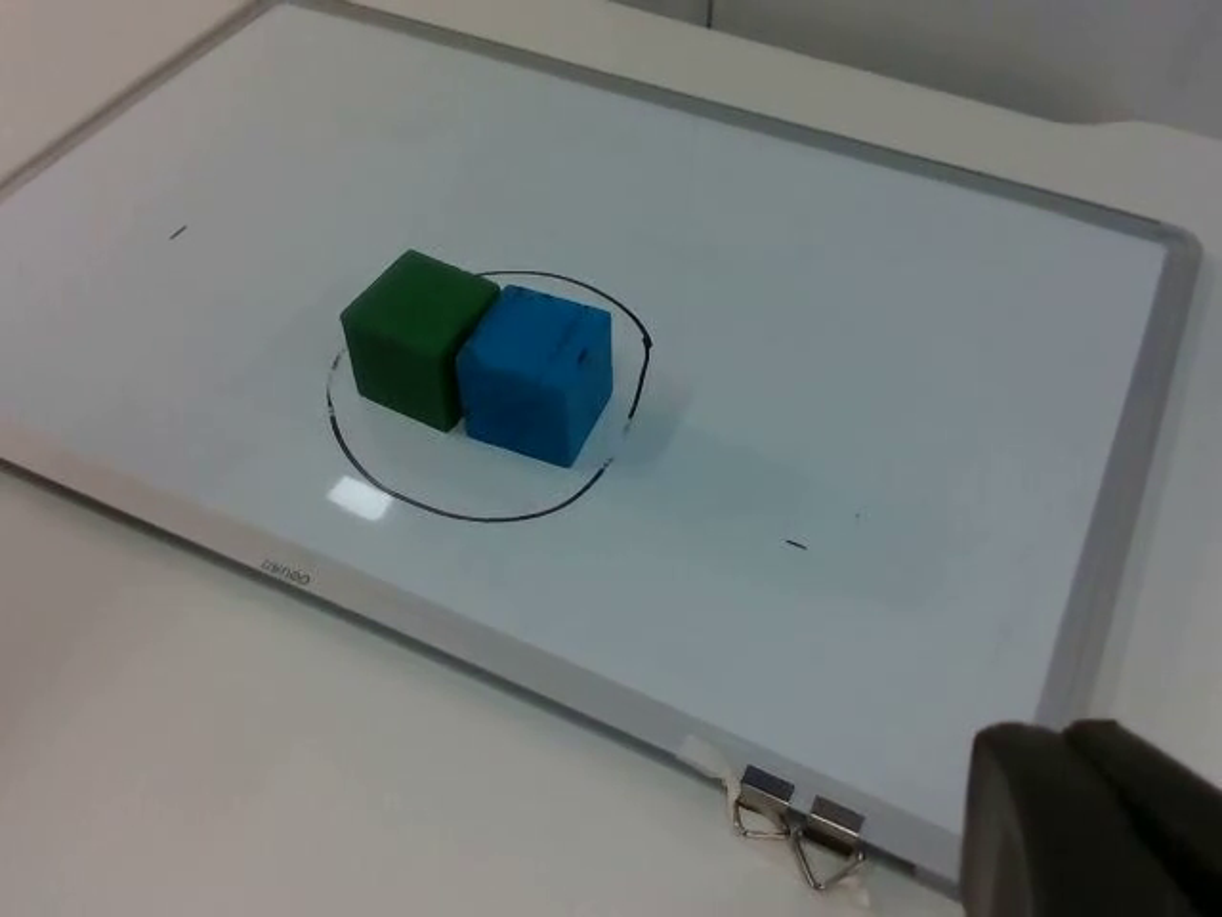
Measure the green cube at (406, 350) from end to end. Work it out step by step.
Actual span ≈ 6.6 cm
Opposite edges: (385, 405), (442, 263)
Span in pixels = √((442 - 385)² + (405 - 263)²) = 153 px
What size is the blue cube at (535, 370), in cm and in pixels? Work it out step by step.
Actual span ≈ 6.7 cm
Opposite edges: (510, 449), (560, 298)
Span in pixels = √((560 - 510)² + (449 - 298)²) = 159 px
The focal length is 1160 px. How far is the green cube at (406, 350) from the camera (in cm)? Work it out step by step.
Distance = focal length × actual span / span in pixels = 1160 × 6.6 / 153 = 50.0 cm
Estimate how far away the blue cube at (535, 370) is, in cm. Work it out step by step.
Distance = focal length × actual span / span in pixels = 1160 × 6.7 / 159 = 48.9 cm
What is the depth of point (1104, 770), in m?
0.106
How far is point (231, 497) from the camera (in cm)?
48.7
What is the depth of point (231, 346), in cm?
54.5
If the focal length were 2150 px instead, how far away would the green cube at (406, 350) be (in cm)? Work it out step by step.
Distance = focal length × actual span / span in pixels = 2150 × 6.6 / 153 = 92.7 cm
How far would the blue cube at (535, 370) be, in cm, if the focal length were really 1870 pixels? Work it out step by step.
Distance = focal length × actual span / span in pixels = 1870 × 6.7 / 159 = 78.8 cm
